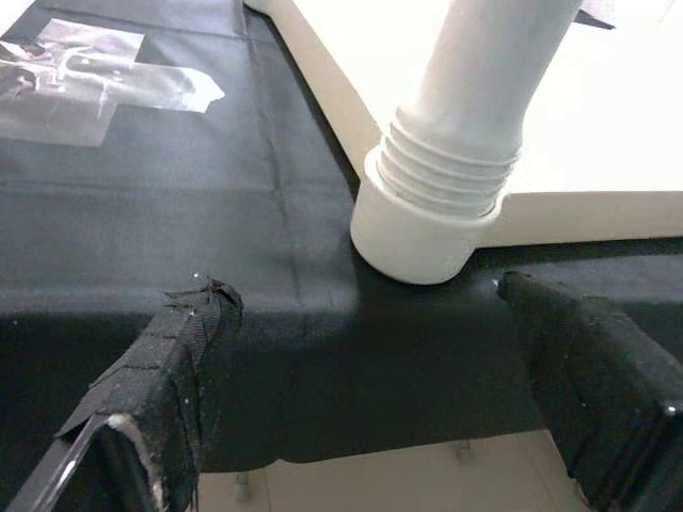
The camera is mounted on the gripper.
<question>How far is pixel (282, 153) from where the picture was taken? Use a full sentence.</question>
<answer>Pixel (282, 153) sits 242 mm from the camera.</answer>
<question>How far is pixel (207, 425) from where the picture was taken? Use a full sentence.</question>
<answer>Pixel (207, 425) sits 81 mm from the camera.</answer>
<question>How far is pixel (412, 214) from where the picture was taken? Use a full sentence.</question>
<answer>Pixel (412, 214) sits 159 mm from the camera.</answer>
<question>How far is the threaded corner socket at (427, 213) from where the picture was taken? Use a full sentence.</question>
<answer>The threaded corner socket at (427, 213) sits 158 mm from the camera.</answer>
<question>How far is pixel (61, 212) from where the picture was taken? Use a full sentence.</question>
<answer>Pixel (61, 212) sits 172 mm from the camera.</answer>
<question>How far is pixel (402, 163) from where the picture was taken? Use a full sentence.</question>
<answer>Pixel (402, 163) sits 153 mm from the camera.</answer>
